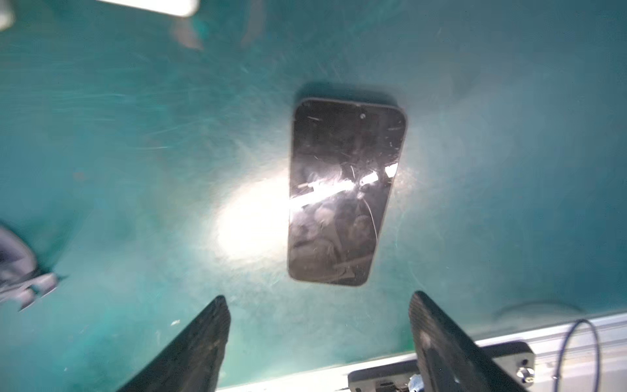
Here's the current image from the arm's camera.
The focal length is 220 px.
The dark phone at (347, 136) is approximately 7.3 cm in width.
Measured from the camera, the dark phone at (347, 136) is 14.5 cm away.
